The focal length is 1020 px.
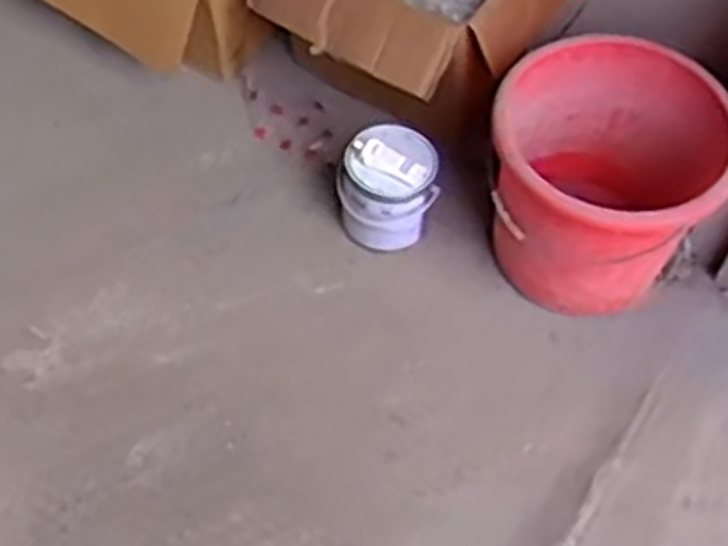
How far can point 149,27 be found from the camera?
1990 mm

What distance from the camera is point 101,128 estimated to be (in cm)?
202.5

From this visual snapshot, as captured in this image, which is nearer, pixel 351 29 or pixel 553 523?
pixel 553 523

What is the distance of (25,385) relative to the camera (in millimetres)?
1640

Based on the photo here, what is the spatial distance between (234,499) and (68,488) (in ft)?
0.821

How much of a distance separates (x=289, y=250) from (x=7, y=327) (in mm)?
502

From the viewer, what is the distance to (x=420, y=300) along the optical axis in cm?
176.8

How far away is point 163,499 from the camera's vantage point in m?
1.526

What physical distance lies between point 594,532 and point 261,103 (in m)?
1.044

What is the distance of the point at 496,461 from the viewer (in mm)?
1608

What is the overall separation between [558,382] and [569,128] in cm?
45.3

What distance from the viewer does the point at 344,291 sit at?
1.744 meters

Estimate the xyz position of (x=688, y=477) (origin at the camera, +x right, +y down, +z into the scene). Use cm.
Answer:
(50.5, 31.9, 160.2)

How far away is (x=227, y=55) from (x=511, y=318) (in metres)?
0.763

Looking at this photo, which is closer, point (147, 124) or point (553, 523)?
point (553, 523)

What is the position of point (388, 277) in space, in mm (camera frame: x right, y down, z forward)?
(43, 8, 1781)

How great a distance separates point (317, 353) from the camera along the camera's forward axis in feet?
5.538

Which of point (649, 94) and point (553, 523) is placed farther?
point (649, 94)

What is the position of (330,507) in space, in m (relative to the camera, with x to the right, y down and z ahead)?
(-0.051, 0.355, 1.544)

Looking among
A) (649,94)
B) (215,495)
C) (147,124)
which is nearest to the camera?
(215,495)

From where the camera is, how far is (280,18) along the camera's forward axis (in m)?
1.825

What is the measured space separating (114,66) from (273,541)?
3.648ft

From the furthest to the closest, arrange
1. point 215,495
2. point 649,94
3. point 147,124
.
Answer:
point 147,124 → point 649,94 → point 215,495
